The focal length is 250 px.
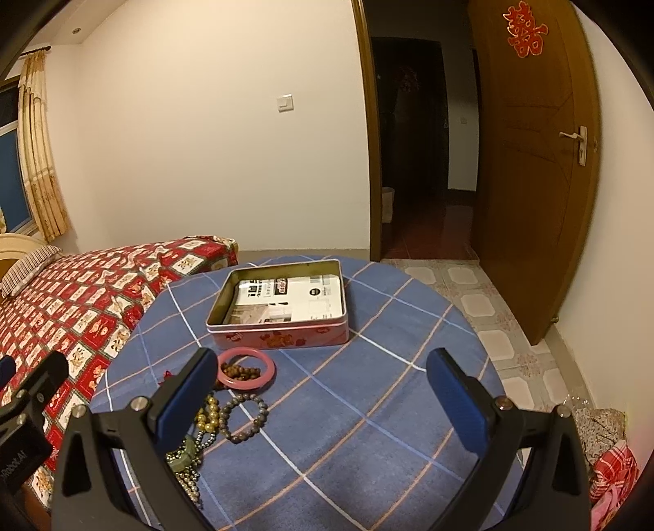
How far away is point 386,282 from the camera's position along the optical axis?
0.423 metres

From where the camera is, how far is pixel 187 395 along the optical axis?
0.247 ft

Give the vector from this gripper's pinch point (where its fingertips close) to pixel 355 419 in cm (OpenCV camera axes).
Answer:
(3.7, 11.4, 10.7)

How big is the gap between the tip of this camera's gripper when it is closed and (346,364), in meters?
0.190

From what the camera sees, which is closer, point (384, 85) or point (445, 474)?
point (445, 474)

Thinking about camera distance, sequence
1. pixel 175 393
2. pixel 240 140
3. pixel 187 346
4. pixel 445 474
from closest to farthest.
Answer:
pixel 175 393 → pixel 445 474 → pixel 187 346 → pixel 240 140

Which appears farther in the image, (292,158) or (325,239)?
(325,239)

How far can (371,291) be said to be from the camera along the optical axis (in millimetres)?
413

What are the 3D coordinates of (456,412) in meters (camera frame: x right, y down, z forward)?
(0.051, 0.050, 0.073)

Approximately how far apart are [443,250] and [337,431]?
177.1 centimetres

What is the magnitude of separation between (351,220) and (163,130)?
144.7cm

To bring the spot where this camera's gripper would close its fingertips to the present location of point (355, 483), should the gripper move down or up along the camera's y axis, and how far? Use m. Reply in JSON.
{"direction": "down", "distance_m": 0.154}

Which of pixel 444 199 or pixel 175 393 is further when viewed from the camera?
pixel 444 199

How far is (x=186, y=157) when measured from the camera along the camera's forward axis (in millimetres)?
1357

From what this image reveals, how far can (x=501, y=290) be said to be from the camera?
1197 millimetres

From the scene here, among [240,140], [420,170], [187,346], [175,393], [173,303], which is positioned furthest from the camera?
[420,170]

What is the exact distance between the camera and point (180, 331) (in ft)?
1.229

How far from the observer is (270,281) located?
0.455 meters

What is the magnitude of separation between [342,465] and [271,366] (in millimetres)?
153

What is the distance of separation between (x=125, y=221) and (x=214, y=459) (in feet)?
7.529

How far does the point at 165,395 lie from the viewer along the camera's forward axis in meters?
0.068

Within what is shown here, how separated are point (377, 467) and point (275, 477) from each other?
0.100 m

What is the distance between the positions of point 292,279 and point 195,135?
1.434 meters

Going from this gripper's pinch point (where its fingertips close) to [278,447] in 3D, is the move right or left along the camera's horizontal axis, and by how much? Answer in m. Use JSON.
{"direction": "left", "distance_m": 0.044}

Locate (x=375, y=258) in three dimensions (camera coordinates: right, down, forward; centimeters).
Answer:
(37.4, -13.3, 163.4)

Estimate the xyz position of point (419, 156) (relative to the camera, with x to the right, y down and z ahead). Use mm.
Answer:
(1185, -1448, 2545)

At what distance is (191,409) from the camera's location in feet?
0.250
